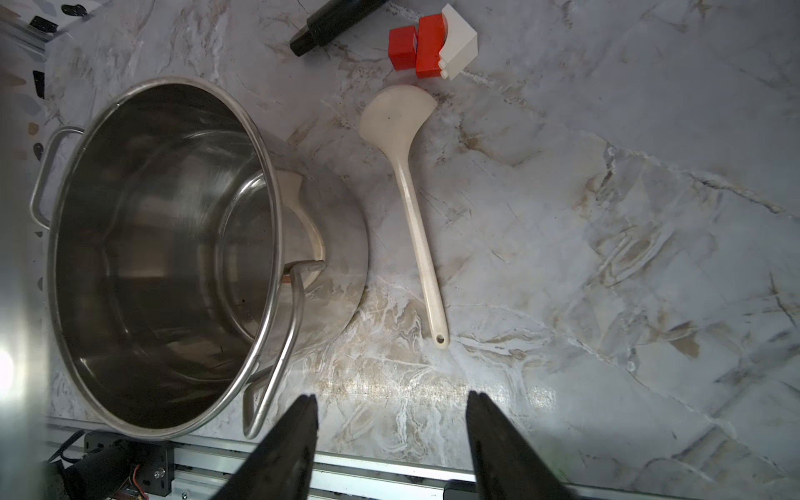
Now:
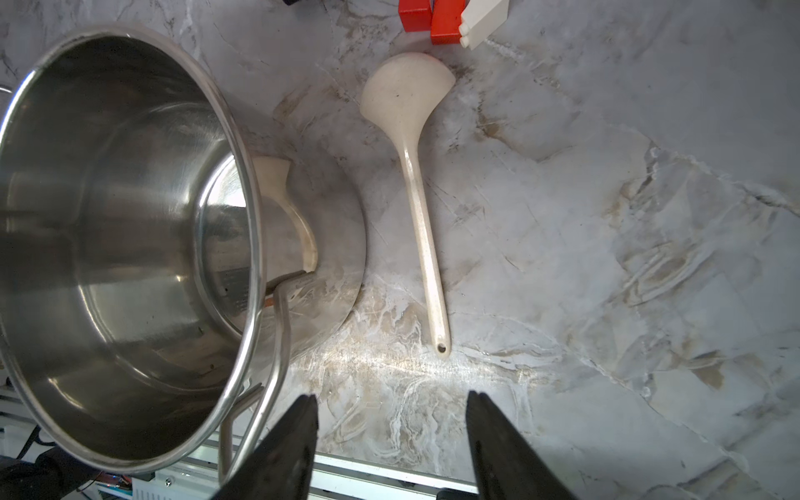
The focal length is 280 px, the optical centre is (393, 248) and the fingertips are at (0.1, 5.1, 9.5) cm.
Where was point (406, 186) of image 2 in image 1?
[400, 193]
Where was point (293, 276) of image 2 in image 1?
[306, 261]
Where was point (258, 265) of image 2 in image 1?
[278, 247]
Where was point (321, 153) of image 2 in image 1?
[328, 172]
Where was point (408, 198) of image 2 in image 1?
[403, 204]
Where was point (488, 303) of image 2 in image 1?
[480, 294]
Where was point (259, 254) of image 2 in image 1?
[279, 238]
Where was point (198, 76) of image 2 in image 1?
[233, 106]
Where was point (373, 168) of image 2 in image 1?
[372, 183]
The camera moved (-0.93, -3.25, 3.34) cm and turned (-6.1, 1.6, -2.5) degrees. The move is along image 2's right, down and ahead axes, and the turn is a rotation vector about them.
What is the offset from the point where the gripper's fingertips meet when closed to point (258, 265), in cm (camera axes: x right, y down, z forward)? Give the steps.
Same point in image 1: (278, 247)
Lens distortion: small
Corrected for the turn = (278, 247) rotated by (6.1, -1.6, 2.5) degrees = (269, 212)
Shift in y = 212 − 265 = -53 px
Pixels from centre = 212 − 248 = -36 px
Depth = (focal length × move down − pixels from centre × move ahead) / shift = (280 × (-3.25) − (-36) × 3.34) / (-53) = (-910 − (-120.24)) / (-53) = -789.76 / (-53) = 14.9 cm
Right of the camera = (x − centre x) × depth / focal length = (258 − 393) × 14.9 / 280 = -7.2 cm
Down from the camera = (y − centre y) × depth / focal length = (265 − 248) × 14.9 / 280 = 0.9 cm
From the fingertips = (right, down, depth) − fingertips = (-7.2, 0.9, 14.9) − (0.1, 5.1, 9.5) = (-7.3, -4.2, 5.4) cm
Between the fingers? no
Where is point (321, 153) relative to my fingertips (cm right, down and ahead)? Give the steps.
Same point in image 1: (328, 172)
Lens distortion: small
Corrected for the turn = (328, 172) rotated by (6.1, -1.6, 2.5) degrees = (321, 135)
Shift in y = 135 − 153 = -18 px
Pixels from centre = 135 − 248 = -113 px
Depth = (focal length × move down − pixels from centre × move ahead) / shift = (280 × (-3.25) − (-113) × 3.34) / (-18) = (-910 − (-377.42)) / (-18) = -532.58 / (-18) = 29.6 cm
Right of the camera ≈ -7.7 cm
Down from the camera ≈ -9.4 cm
From the fingertips = (right, down, depth) − fingertips = (-7.7, -9.4, 29.6) − (0.1, 5.1, 9.5) = (-7.8, -14.5, 20.1) cm
Between the fingers? no
